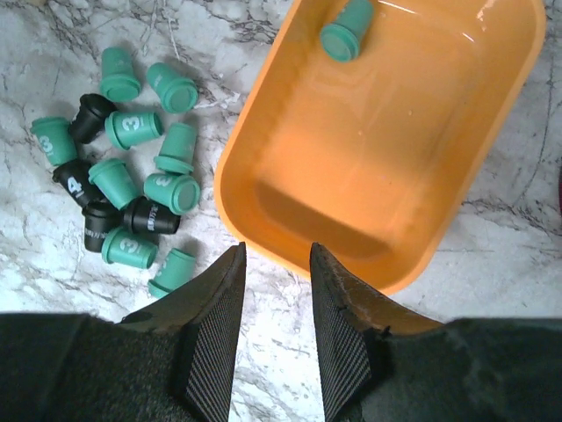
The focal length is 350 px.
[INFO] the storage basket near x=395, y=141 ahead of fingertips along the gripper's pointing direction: 152 mm
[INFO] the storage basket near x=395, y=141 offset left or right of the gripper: Right by 101 mm
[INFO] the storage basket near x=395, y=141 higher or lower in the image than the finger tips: Higher
